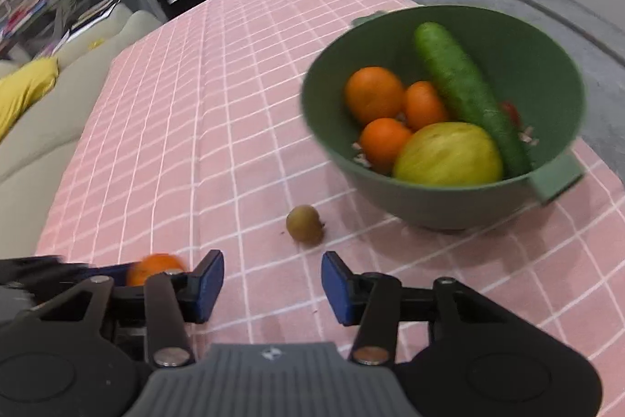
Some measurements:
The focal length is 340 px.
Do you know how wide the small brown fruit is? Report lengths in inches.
1.0
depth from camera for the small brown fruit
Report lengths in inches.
9.3
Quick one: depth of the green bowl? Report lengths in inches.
6.8
